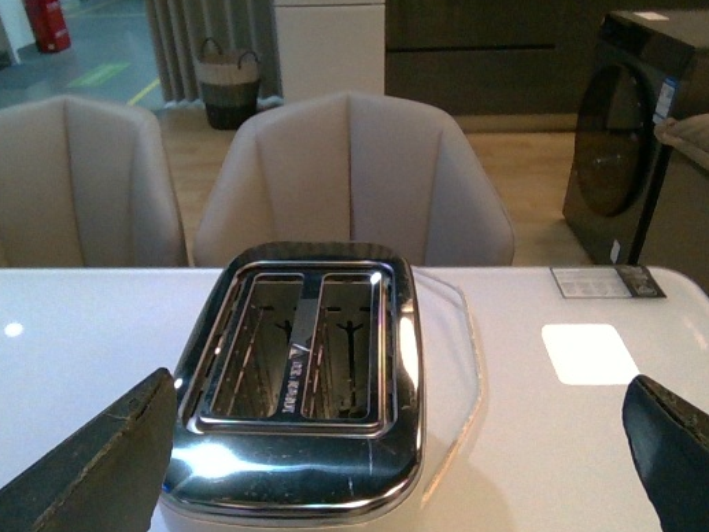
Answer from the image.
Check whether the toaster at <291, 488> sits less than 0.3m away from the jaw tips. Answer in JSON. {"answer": true}
